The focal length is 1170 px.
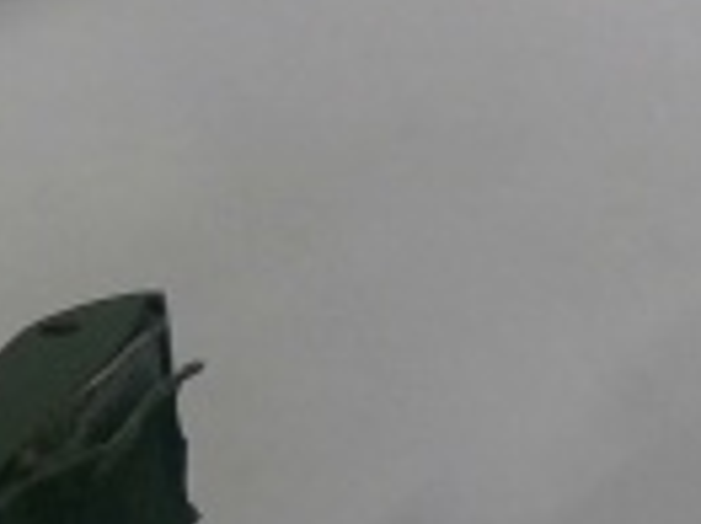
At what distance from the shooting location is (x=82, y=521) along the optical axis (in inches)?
3.23

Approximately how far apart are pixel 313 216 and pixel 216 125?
0.022 m

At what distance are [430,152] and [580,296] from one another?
0.032 m

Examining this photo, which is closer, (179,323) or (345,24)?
(179,323)

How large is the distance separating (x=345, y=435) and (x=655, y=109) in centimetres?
7.5

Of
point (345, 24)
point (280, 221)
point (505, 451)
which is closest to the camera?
point (505, 451)

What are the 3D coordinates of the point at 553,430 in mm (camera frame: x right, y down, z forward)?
(26, 21, 145)

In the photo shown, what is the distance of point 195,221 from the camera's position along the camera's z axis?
6.44 inches

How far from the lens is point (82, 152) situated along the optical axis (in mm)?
170

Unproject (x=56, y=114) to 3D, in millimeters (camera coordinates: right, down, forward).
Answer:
(-41, -20, 174)

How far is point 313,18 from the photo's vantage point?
18.9cm

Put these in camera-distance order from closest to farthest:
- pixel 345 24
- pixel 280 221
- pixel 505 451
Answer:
1. pixel 505 451
2. pixel 280 221
3. pixel 345 24

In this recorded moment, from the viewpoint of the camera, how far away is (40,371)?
0.088 m

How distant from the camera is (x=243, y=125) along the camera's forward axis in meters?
0.174

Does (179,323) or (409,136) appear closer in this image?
(179,323)

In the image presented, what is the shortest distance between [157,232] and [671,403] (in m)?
0.072

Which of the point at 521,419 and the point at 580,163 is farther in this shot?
the point at 580,163

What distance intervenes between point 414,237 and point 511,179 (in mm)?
18

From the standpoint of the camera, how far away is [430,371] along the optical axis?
150mm

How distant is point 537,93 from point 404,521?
2.97 inches

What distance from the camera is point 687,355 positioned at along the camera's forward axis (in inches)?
5.99

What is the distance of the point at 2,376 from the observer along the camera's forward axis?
8.7 centimetres

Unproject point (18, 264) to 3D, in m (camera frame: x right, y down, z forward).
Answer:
(-0.042, 0.001, 0.158)
